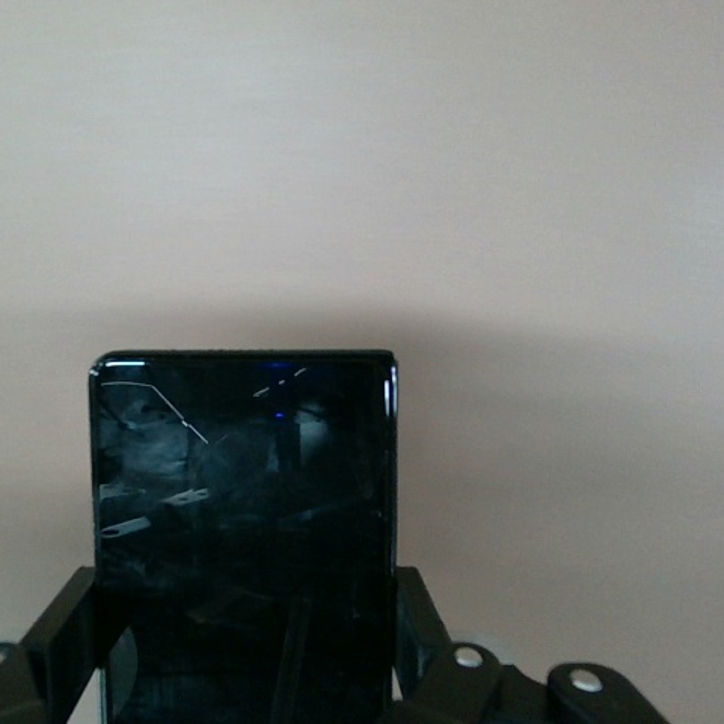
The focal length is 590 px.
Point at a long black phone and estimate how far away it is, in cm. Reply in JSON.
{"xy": [243, 466], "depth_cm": 12.9}
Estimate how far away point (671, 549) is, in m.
0.25
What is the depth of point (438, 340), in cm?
22.9
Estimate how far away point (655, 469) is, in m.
0.24
